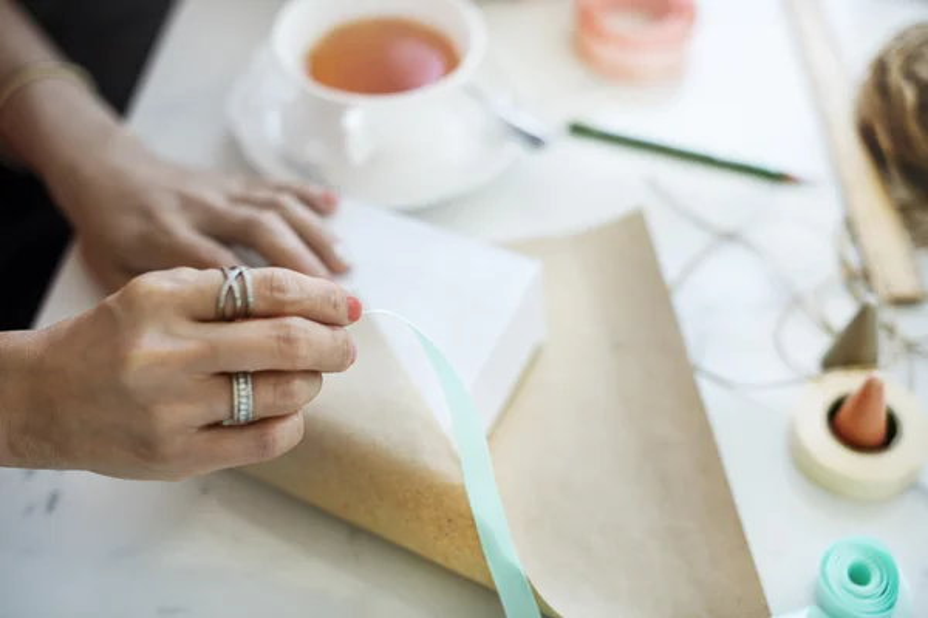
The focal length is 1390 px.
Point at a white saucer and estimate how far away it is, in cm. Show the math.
Position in the image: (396, 195)
Opposite edges: (229, 118), (511, 164)
Size in pixels = sqrt((511 - 229)^2 + (164 - 118)^2) = 286 px
Real size: about 15.2 cm
Depth = focal length * real size / size in pixels = 1390 * 15.2 / 286 = 73.9 cm
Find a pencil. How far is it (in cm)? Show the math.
Position in the image: (681, 153)
Opposite edges: (569, 125), (798, 181)
Size in pixels = sqrt((798 - 569)^2 + (181 - 125)^2) = 236 px
Real size: about 12.8 cm
Depth = focal length * real size / size in pixels = 1390 * 12.8 / 236 = 75.4 cm
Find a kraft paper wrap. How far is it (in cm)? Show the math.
Position in the image: (552, 451)
Opposite edges: (246, 470), (724, 479)
Size in pixels = sqrt((724 - 246)^2 + (479 - 470)^2) = 478 px
Real size: about 20.4 cm
Depth = focal length * real size / size in pixels = 1390 * 20.4 / 478 = 59.3 cm
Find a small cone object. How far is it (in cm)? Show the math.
Position in the image: (863, 416)
Opposite edges: (854, 445), (876, 377)
Size in pixels = sqrt((876 - 854)^2 + (445 - 377)^2) = 71 px
Real size: about 3.1 cm
Depth = focal length * real size / size in pixels = 1390 * 3.1 / 71 = 60.7 cm
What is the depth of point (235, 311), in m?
0.54
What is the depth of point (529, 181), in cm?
74.8
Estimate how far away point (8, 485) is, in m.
0.62
